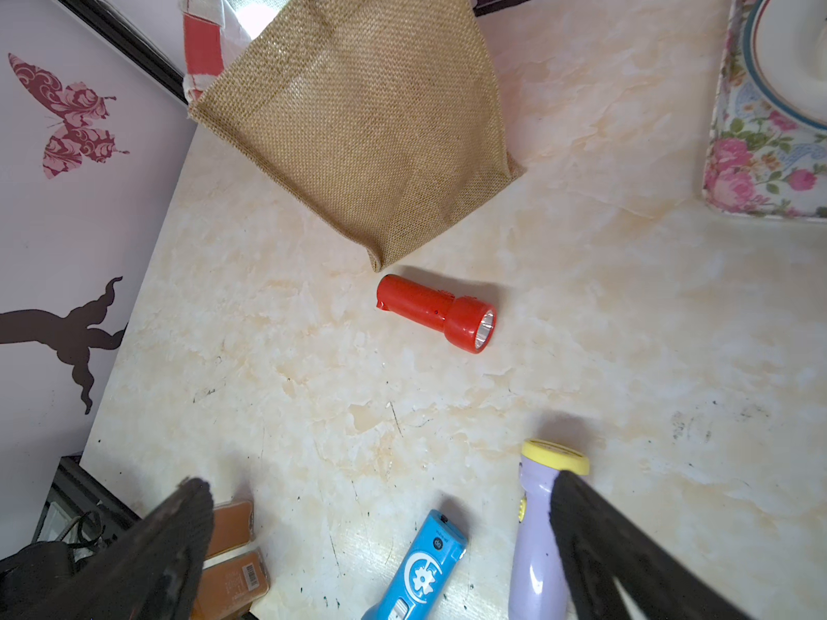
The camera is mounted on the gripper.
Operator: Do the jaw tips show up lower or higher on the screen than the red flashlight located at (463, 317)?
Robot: lower
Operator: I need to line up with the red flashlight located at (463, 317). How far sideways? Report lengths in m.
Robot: right: 0.071 m
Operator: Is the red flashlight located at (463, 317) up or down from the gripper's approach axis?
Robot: down
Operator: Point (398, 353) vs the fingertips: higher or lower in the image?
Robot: higher
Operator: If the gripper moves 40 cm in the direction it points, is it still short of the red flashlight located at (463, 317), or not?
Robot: nope
